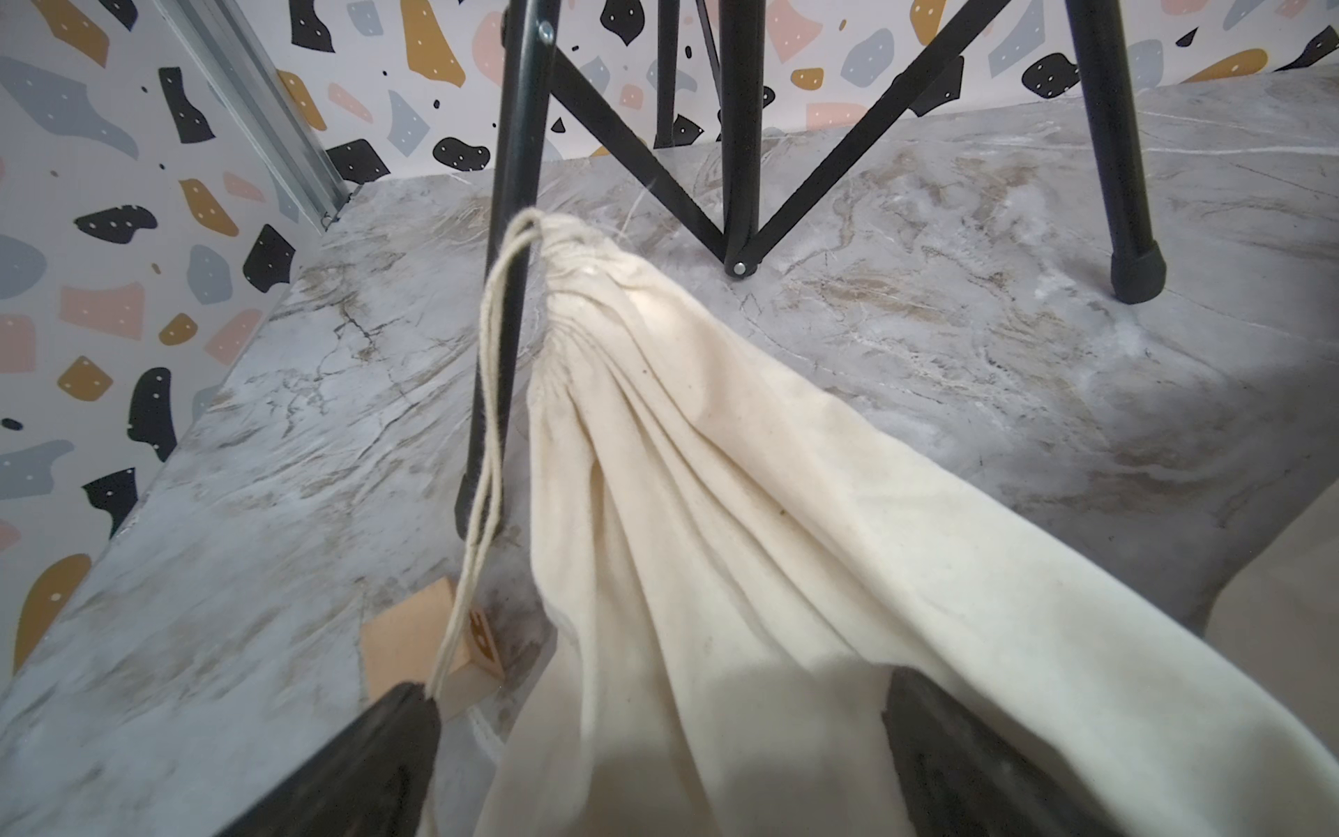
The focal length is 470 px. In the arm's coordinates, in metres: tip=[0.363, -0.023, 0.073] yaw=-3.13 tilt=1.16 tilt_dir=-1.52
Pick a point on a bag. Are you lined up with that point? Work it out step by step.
Bag: at (681, 434)
Going straight down, the gripper lands at: (683, 751)
Offset right in the image ≈ 0.007 m
Offset up in the image ≈ 0.051 m
Image right, in the arm's axes = (cos(yaw), sin(yaw)) = (cos(-3.13), sin(-3.13)) = (-1.000, -0.012)
Image up, in the arm's axes = (-sin(yaw), cos(yaw)) = (0.012, -1.000)
Move = offset right × image right + offset up × image up = 0.007 × (-1.000, -0.012) + 0.051 × (0.012, -1.000) = (-0.006, -0.051) m
Target = tip + move = (0.363, -0.023) + (-0.006, -0.051) = (0.357, -0.074) m
Distance to move = √((-0.006)² + (-0.051)²) = 0.051 m
Lined up (within 0.02 m)? 0.051 ≥ 0.02, so no
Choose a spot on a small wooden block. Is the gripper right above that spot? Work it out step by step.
Small wooden block: at (402, 635)
Going straight down, the gripper lands at: (683, 751)
Offset right in the image ≈ -0.086 m
Offset up in the image ≈ 0.028 m
Image right, in the arm's axes = (cos(yaw), sin(yaw)) = (cos(-3.13), sin(-3.13)) = (-1.000, -0.012)
Image up, in the arm's axes = (-sin(yaw), cos(yaw)) = (0.012, -1.000)
Move = offset right × image right + offset up × image up = -0.086 × (-1.000, -0.012) + 0.028 × (0.012, -1.000) = (0.086, -0.027) m
Target = tip + move = (0.363, -0.023) + (0.086, -0.027) = (0.449, -0.050) m
Distance to move = √(0.086² + (-0.027)²) = 0.090 m
Lined up (within 0.02 m)? 0.090 ≥ 0.02, so no
